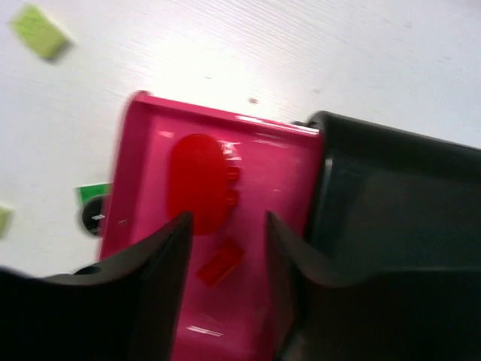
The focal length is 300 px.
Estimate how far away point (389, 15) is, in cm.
33.1
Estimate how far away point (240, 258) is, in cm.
21.0
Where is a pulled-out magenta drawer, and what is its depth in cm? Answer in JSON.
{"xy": [143, 150], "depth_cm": 20.4}
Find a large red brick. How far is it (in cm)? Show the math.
Pixel: (201, 184)
Edge pixels: (201, 234), (204, 135)
Size in the image = √((204 - 201)² + (234 - 135)²) = 99 px
Physical size ≈ 6.3 cm
Distance = focal length · physical size / size in the image = 300 · 6.3 / 99 = 19.1 cm
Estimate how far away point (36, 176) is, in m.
0.317
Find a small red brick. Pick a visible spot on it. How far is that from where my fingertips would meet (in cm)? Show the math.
Where the fingertips would meet: at (228, 217), depth ≈ 14.9 cm
Small red brick: at (220, 264), depth ≈ 21.0 cm
Forward = object depth - fingertip depth = 21.0 - 14.9 = 6.1 cm
Right of the fingertips ≈ -0.8 cm
Down from the fingertips ≈ 4.0 cm
Distance = √(forward² + right² + down²) = √(6.1² + (-0.8)² + 4.0²) = 7.3 cm
